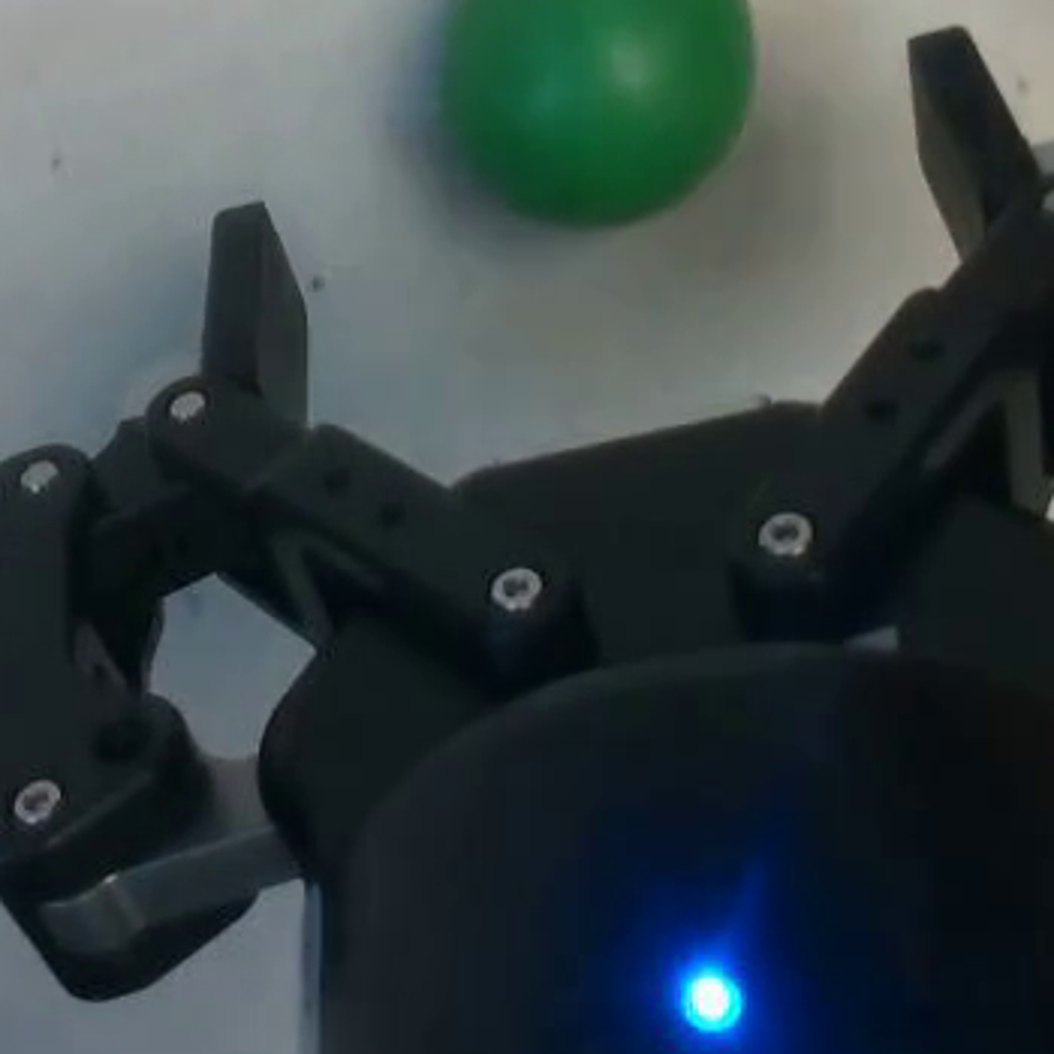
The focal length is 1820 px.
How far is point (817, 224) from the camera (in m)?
0.289
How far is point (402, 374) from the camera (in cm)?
30.0
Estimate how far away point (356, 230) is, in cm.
28.6
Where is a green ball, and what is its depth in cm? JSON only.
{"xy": [597, 52], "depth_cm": 23.5}
